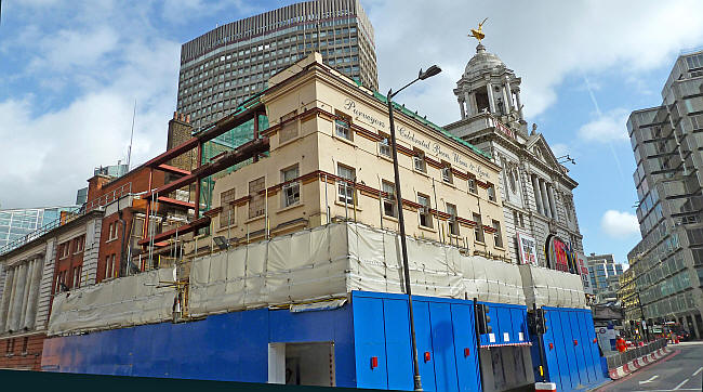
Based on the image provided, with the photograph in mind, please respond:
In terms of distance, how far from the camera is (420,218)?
92.9ft

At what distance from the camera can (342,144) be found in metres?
24.3

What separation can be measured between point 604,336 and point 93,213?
53.2 m

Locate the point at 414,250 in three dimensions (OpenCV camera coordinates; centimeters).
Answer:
(291, 251, 2098)

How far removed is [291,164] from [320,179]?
97.0 inches

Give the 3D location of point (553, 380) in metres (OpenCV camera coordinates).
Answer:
(10.72, 9.80, 24.25)

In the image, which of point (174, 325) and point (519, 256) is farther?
point (519, 256)

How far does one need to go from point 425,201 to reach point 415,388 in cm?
1554

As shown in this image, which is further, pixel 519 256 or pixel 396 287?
pixel 519 256

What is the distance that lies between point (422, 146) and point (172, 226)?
69.2 feet

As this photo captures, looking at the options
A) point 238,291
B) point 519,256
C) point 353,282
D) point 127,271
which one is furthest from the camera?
point 519,256

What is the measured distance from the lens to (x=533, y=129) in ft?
193

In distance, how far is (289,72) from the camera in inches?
1045

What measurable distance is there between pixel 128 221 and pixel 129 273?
6.46 metres

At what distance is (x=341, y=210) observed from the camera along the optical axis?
75.4 feet

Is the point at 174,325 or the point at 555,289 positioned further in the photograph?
the point at 555,289

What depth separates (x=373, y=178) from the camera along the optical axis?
25.7m

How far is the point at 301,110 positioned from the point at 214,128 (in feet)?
30.9

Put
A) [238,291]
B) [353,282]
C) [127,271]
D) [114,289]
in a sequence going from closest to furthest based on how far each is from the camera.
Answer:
[353,282] → [238,291] → [114,289] → [127,271]

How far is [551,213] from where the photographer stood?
55562 millimetres

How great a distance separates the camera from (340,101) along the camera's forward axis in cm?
2516

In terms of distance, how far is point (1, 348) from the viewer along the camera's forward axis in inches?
1854

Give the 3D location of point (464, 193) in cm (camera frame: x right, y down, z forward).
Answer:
(816, -20, 3294)
